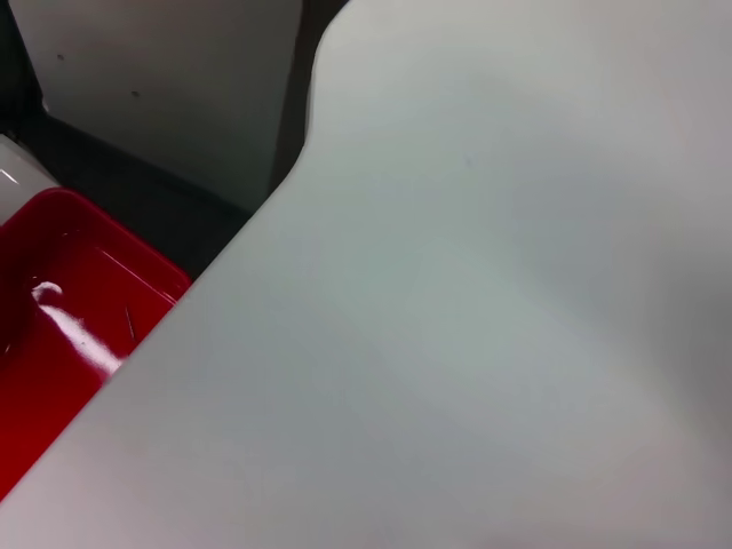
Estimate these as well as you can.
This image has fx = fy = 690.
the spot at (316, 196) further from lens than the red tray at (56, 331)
No.
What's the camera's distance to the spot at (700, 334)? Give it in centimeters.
23.4 cm.
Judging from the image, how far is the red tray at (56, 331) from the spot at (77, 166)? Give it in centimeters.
34.7 cm.
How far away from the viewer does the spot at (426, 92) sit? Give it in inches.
9.6 in.
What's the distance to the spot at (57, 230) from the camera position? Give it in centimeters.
66.5 cm.
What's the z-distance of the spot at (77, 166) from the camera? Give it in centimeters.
93.4 cm.
